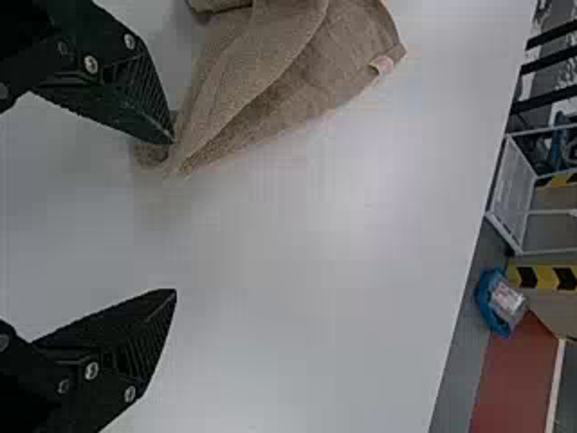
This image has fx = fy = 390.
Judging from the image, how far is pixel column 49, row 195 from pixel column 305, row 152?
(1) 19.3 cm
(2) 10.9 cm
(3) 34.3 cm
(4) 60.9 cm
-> (1) 19.3 cm
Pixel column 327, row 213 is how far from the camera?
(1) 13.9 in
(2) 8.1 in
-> (1) 13.9 in
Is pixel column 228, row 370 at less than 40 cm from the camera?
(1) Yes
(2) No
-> (1) Yes
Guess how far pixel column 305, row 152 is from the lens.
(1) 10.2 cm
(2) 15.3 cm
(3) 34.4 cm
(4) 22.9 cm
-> (3) 34.4 cm
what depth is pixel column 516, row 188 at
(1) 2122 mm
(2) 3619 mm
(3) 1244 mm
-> (1) 2122 mm
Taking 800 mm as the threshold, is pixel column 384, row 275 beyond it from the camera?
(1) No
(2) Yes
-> (1) No
